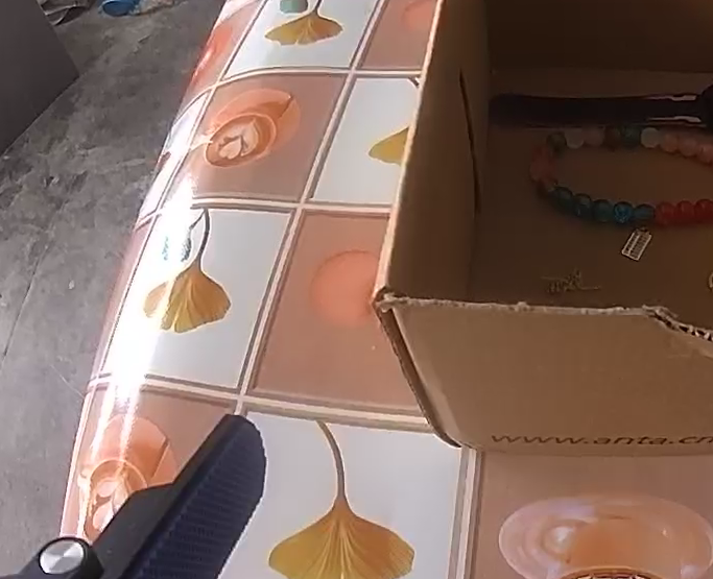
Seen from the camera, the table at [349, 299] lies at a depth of 10.9 in.
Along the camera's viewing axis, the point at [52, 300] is 38.8 in out.
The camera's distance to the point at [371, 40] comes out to 14.7 in.
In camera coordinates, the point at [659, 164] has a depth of 10.6 in.
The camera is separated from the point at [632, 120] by 11.1 in.
